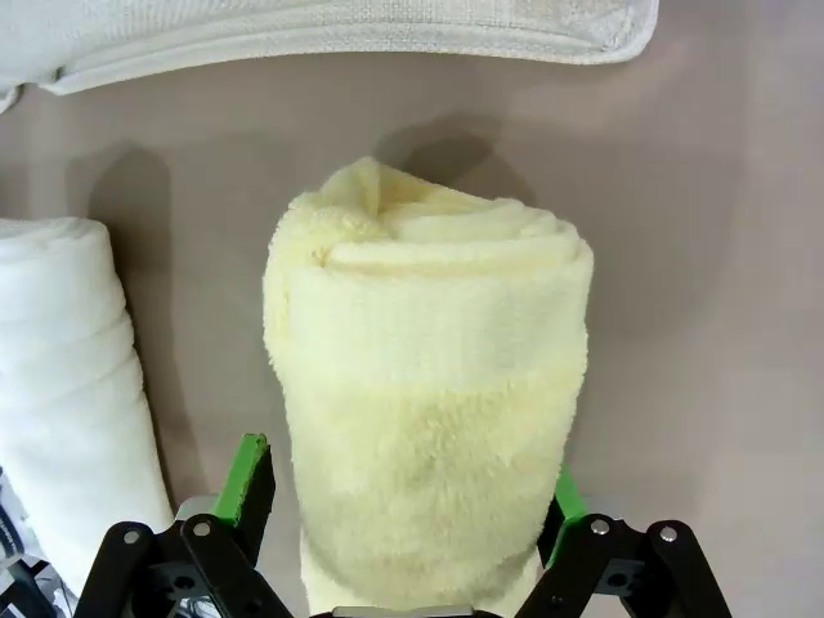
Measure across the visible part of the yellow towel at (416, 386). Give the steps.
Physical size ~ 6.1 cm
Endpoints: (281, 384), (580, 390)
Apparent size = sqrt((580 - 281)**2 + (390 - 384)**2) = 299 px
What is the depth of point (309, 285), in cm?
7.9
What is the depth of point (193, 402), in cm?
20.1
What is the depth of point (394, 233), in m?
0.09
